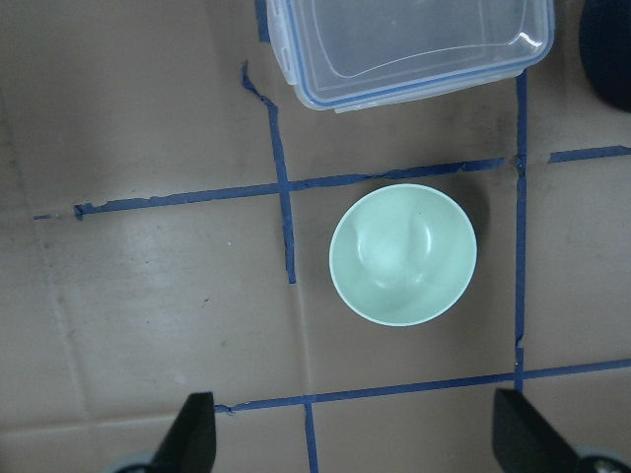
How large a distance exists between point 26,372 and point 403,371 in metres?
0.412

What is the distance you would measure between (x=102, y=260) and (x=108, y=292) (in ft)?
0.113

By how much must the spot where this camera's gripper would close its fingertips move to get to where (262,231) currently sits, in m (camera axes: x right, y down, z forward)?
(-0.070, -0.062, 0.303)

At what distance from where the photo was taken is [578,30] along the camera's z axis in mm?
425

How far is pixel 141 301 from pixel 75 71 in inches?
9.09

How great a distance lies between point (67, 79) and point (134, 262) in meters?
0.184

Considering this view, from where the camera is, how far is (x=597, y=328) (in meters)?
0.499

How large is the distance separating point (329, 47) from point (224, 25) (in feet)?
0.322

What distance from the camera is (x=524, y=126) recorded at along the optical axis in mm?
445

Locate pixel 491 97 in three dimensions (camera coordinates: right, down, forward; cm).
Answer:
(16.3, -13.1, 43.7)

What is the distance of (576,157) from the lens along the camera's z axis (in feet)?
1.487

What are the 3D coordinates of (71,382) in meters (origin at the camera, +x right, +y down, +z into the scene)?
(-0.273, 0.163, 0.496)

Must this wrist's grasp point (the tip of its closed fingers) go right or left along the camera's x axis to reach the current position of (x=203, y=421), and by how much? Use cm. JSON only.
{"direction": "left", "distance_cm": 4.5}

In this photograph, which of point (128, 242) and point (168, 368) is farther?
point (168, 368)

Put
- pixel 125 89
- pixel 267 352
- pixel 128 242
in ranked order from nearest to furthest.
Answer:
pixel 125 89, pixel 128 242, pixel 267 352

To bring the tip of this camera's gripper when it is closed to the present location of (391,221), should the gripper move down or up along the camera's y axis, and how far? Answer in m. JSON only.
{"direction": "up", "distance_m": 0.072}

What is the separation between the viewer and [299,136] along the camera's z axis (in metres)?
0.441

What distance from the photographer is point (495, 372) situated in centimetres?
50.8

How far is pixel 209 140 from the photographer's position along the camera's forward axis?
0.439 metres

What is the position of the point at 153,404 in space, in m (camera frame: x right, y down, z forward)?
(-0.187, 0.190, 0.505)

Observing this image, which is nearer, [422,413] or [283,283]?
[283,283]

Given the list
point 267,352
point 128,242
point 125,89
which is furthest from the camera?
point 267,352

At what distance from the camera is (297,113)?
1.430 ft

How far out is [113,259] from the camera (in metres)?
0.463

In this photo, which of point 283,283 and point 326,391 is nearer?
point 283,283

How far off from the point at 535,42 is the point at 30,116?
454 mm

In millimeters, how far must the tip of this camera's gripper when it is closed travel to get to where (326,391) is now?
367
